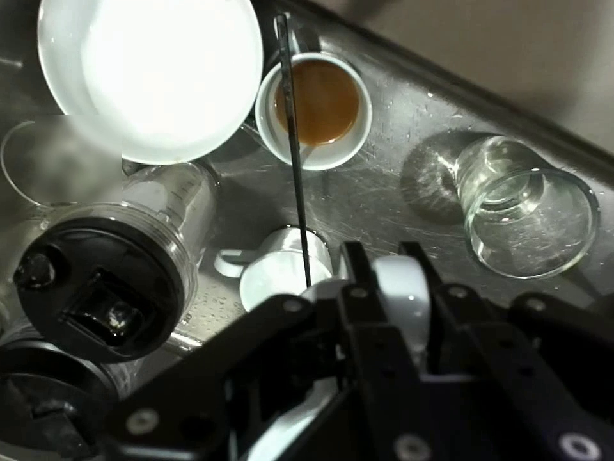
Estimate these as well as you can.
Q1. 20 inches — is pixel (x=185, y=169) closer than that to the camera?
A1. Yes.

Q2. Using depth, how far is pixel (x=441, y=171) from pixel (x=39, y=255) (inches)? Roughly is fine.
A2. 13 inches.

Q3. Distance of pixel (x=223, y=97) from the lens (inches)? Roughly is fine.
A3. 14 inches.

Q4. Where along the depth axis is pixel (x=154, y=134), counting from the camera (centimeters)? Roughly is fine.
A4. 37 centimeters.

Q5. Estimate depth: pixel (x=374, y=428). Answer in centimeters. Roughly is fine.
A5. 7 centimeters.

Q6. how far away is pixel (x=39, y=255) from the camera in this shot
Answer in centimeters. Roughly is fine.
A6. 26 centimeters.

